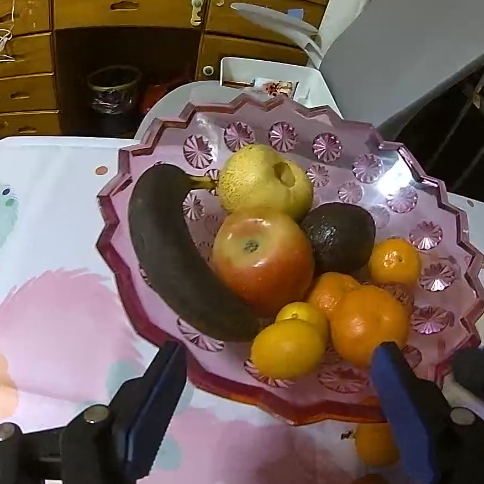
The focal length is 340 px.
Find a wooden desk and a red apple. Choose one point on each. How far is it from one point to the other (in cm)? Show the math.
Wooden desk: at (122, 16), depth ≈ 72.7 cm
Red apple: at (261, 257), depth ≈ 19.4 cm
Difference across the image ≈ 83.7 cm
Depth difference = 72.7 - 19.4 = 53.3 cm
Total distance = √(difference across the image² + depth difference²) = √(83.7² + 53.3²) = 99.2 cm
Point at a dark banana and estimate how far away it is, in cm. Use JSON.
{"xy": [173, 263], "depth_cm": 16.8}
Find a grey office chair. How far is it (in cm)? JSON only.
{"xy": [421, 36], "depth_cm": 44.1}
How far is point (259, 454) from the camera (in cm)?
18.7
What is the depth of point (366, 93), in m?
0.544
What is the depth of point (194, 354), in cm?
14.8
